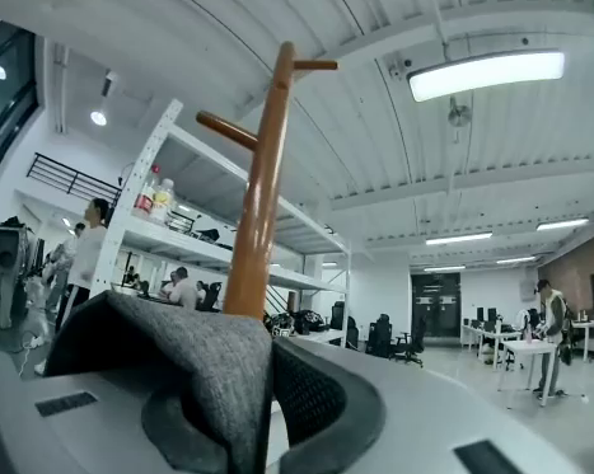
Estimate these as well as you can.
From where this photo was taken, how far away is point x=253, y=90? Roughly 139.5 cm
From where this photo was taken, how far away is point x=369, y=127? Roughly 174.0 cm
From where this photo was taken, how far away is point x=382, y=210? Roughly 318.6 cm
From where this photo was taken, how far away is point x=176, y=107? Roughly 60.7 cm
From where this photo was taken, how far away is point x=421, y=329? Roughly 413.8 cm
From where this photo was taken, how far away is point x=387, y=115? Roughly 157.4 cm
